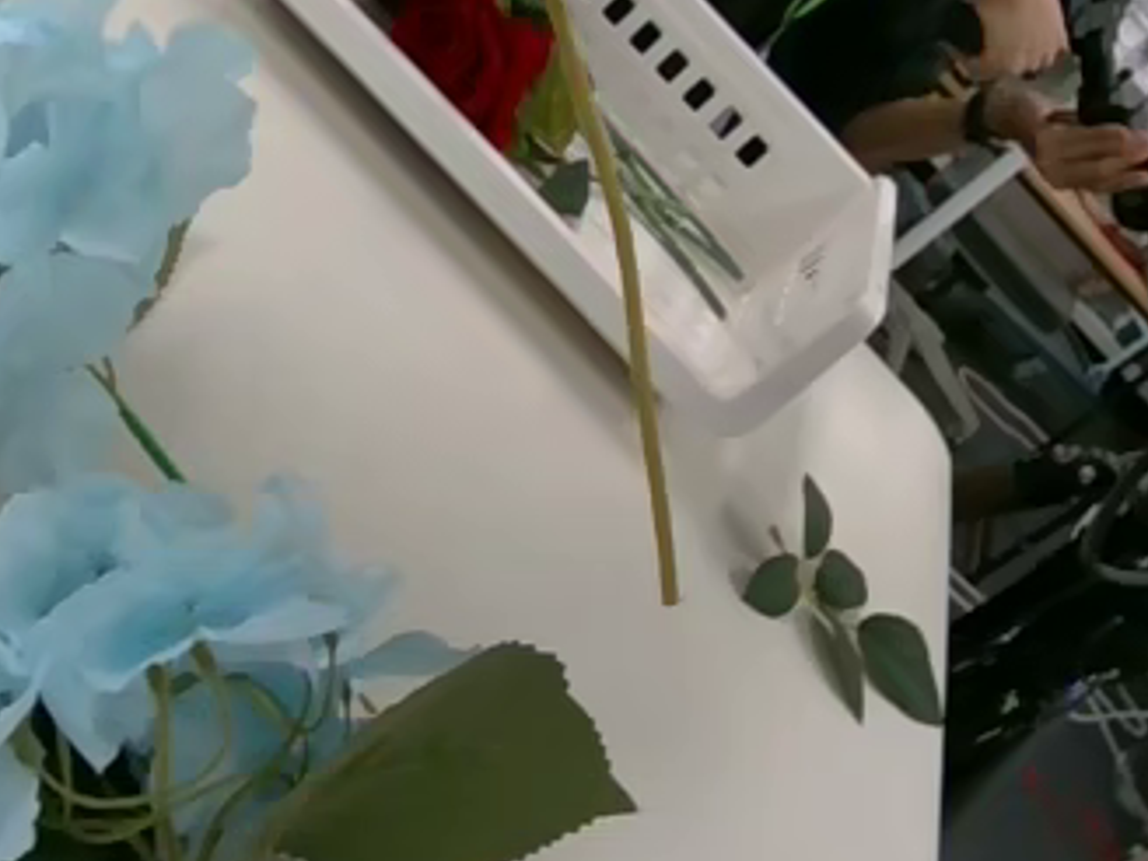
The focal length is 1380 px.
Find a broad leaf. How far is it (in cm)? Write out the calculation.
Location: (498, 754)
Endpoints: (301, 860), (586, 717)
Size in the image = sqrt((586 - 301)^2 + (860 - 717)^2) = 319 px
Actual size ≈ 8.3 cm
Depth = focal length * actual size / size in the image = 1380 * 8.3 / 319 = 35.9 cm
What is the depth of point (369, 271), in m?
0.591
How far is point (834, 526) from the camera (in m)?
0.763
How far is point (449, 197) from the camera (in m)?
0.694
